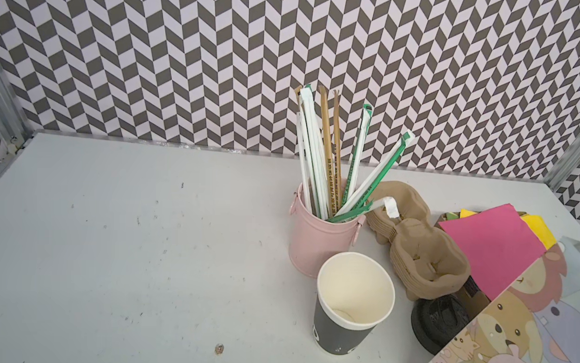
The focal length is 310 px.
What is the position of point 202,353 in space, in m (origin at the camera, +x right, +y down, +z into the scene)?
(-0.102, 0.193, 0.367)

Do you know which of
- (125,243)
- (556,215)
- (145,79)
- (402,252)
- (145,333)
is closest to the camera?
(145,333)

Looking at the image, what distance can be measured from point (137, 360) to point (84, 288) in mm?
120

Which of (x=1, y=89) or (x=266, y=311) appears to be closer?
(x=266, y=311)

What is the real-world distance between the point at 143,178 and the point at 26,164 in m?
0.170

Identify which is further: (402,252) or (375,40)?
(375,40)

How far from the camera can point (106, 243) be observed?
0.473 m

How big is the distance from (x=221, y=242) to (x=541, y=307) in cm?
41.1

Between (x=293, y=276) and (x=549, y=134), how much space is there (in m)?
0.730

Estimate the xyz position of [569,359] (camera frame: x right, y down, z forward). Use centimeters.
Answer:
(19.1, 11.3, 17.5)

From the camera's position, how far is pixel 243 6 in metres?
0.546

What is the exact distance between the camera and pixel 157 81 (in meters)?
0.614

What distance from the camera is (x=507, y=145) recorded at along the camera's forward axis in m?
0.716

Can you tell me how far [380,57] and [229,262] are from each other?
437mm

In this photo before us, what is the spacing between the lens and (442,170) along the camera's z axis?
2.452 ft

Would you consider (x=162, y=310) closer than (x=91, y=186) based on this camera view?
Yes

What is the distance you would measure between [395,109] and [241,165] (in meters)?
0.334

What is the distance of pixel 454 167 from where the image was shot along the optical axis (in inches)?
29.18

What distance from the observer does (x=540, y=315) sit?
0.642 feet

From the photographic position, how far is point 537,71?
614 millimetres

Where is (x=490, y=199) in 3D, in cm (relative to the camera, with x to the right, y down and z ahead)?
(47.5, 3.7, 67.4)

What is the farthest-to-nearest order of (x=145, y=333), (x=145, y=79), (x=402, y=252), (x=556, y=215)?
(x=556, y=215), (x=145, y=79), (x=402, y=252), (x=145, y=333)

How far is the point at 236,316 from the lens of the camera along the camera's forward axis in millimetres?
405
